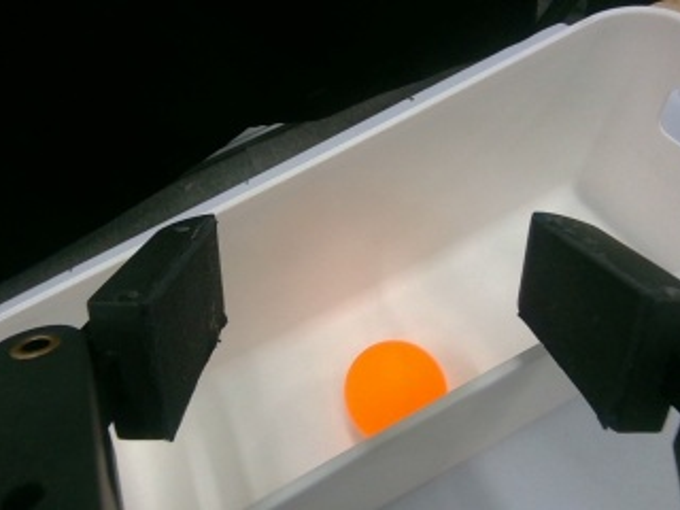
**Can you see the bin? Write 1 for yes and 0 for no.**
1

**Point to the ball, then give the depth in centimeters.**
column 396, row 387, 20.7 cm

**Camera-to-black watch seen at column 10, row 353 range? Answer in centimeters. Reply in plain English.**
I can't find the black watch in this picture.

